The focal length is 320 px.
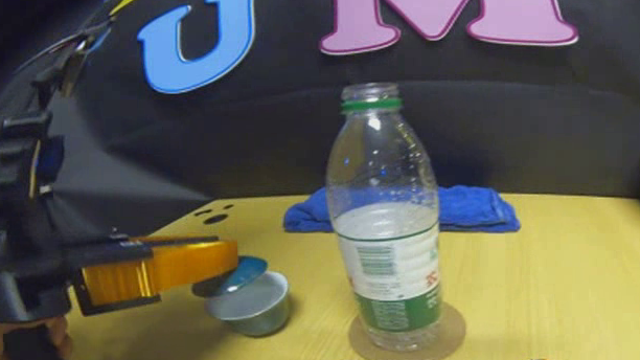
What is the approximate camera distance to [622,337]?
0.433 feet

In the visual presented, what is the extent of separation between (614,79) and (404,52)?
1.123ft

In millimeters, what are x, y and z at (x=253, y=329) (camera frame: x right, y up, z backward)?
(-72, -144, -258)

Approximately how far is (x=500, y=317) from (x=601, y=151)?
0.419m

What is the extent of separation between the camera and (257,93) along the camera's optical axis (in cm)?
61.2

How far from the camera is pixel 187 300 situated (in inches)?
14.47

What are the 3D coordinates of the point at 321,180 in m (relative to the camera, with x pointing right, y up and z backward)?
(0.003, -0.001, -0.670)

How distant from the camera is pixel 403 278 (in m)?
0.175

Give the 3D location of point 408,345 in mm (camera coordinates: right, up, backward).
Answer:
(59, -136, -195)

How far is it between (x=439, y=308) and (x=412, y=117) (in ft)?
1.277

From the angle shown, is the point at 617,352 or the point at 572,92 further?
the point at 572,92

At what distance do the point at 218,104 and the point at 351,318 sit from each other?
0.596 m

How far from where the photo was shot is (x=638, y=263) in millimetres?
213

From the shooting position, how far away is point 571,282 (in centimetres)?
22.5

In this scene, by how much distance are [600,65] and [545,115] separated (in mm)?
155

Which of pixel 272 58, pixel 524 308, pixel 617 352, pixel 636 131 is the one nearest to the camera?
pixel 617 352

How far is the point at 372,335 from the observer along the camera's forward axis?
0.208 m

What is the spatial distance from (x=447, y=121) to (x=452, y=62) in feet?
0.399

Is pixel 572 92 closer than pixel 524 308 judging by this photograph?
No

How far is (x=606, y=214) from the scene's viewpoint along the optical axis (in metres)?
0.347

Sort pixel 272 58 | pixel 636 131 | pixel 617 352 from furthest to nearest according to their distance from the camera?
pixel 272 58
pixel 636 131
pixel 617 352

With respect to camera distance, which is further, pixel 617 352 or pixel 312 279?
pixel 312 279

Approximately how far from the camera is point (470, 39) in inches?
15.85
